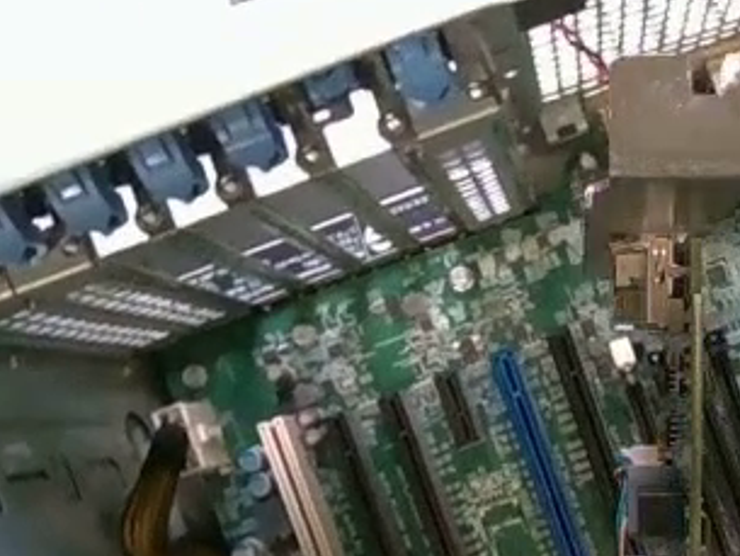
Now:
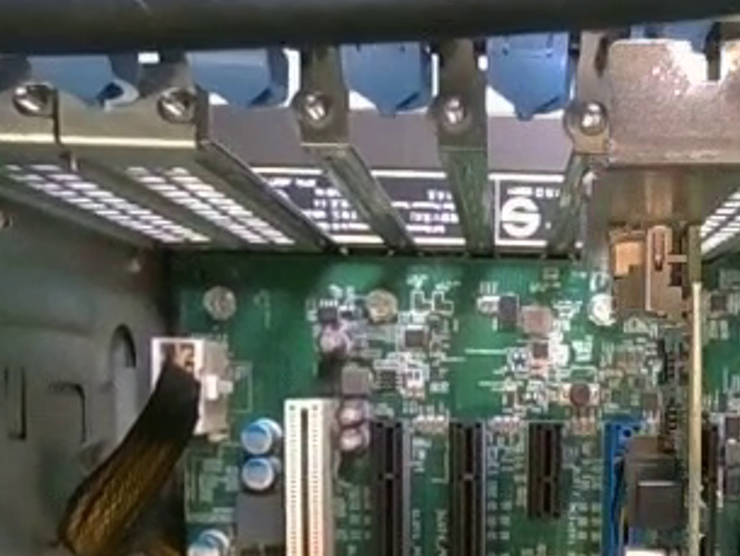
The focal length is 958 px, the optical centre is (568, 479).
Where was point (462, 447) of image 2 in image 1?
[391, 414]
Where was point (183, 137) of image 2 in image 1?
[82, 262]
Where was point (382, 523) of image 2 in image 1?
[356, 489]
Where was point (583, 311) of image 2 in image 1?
[447, 285]
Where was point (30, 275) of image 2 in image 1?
[48, 392]
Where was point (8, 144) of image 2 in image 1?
out of view
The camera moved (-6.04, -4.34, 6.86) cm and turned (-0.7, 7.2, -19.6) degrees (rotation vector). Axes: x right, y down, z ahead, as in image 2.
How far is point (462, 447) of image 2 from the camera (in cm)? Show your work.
Same point in image 1: (391, 414)
Lens distortion: small
With the camera's turn undone = (391, 414) rotated by (0.7, -7.2, 19.6) degrees = (301, 322)
Parallax in x = 301 − 462 = -161 px
Pixels from centre = 301 − 568 = -267 px
Depth = (focal length × move right − pixels from centre × move ahead) ÷ parallax = (958 × (-6.04) − (-267) × 6.86) ÷ (-161) = (-5786.32 − (-1831.62)) ÷ (-161) = -3954.7 ÷ (-161) = 24.6 cm
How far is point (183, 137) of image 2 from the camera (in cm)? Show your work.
Same point in image 1: (82, 262)
Lens distortion: small
With the camera's turn undone = (82, 262) rotated by (0.7, -7.2, 19.6) degrees = (34, 51)
Parallax in x = 34 − 183 = -149 px
Pixels from centre = 34 − 568 = -534 px
Depth = (focal length × move right − pixels from centre × move ahead) ÷ parallax = (958 × (-6.04) − (-534) × 6.86) ÷ (-149) = (-5786.32 − (-3663.24)) ÷ (-149) = -2123.08 ÷ (-149) = 14.2 cm
